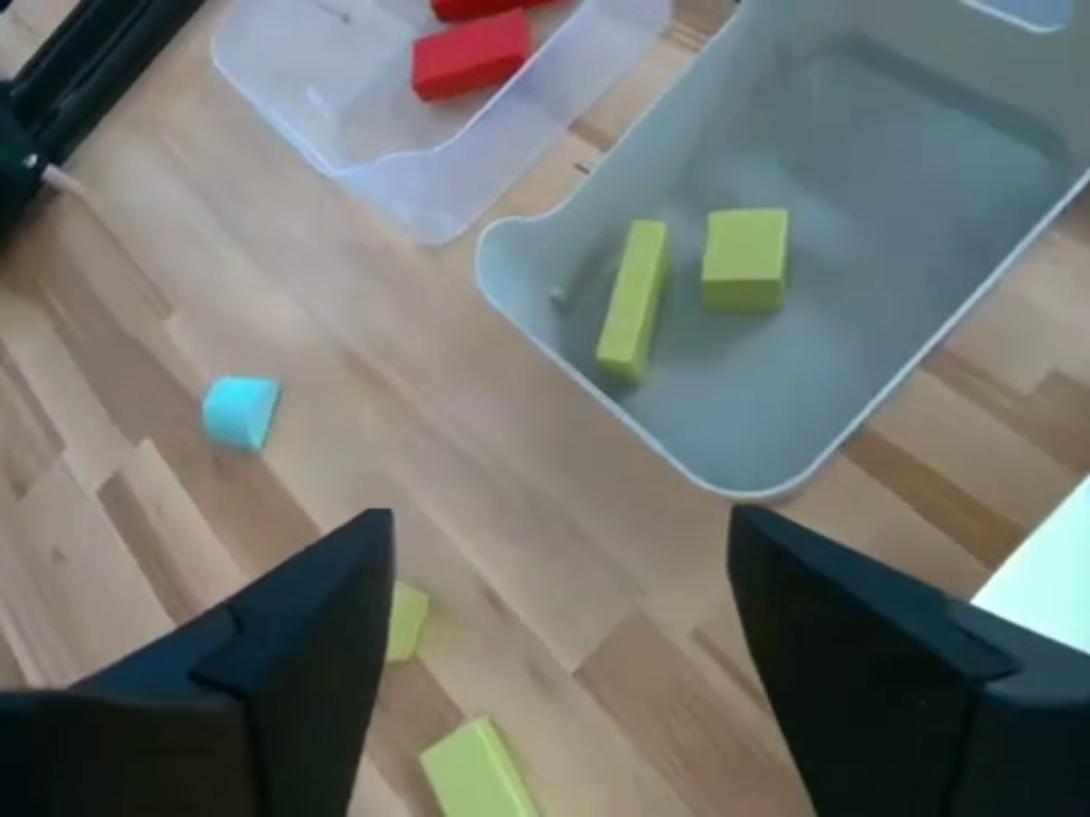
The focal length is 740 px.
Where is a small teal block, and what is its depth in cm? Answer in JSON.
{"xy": [241, 398], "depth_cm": 37.2}
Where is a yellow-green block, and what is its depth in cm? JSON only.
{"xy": [745, 253], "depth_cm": 28.4}
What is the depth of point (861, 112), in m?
0.313
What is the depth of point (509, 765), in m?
0.282
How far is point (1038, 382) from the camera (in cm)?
26.5
